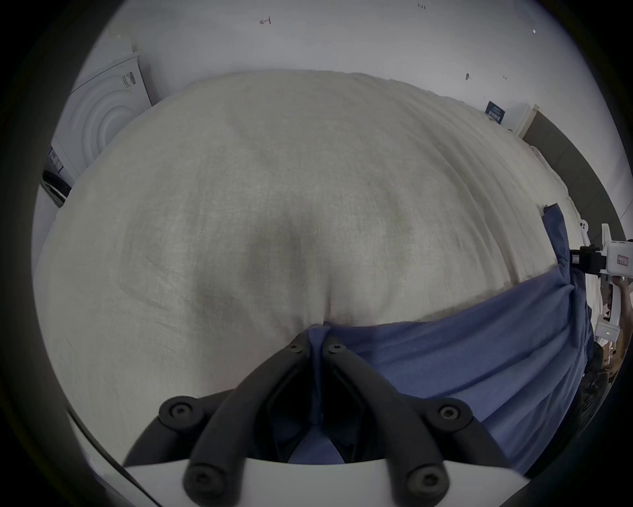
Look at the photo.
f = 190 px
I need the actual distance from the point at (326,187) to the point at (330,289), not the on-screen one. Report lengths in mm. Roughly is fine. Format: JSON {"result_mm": 87}
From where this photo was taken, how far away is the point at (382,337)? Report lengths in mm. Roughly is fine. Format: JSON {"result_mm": 112}
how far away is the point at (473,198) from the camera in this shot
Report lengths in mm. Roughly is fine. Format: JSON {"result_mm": 168}
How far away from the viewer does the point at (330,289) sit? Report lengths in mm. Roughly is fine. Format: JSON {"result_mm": 115}
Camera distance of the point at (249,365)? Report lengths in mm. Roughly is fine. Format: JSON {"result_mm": 92}
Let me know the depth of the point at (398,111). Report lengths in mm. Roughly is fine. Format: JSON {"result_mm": 265}
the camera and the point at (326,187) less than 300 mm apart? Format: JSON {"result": true}
